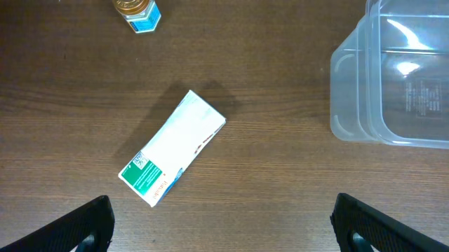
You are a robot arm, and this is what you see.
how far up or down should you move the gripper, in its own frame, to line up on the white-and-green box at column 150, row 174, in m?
Down by 0.073 m
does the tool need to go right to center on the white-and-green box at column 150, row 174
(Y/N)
N
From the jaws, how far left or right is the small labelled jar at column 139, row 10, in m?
Left by 0.094 m
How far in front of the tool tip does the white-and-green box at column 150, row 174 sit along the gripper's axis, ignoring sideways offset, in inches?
About 4.5 in
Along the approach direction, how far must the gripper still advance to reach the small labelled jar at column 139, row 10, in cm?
About 20.9 cm
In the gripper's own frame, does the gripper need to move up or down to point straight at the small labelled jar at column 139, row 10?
Up
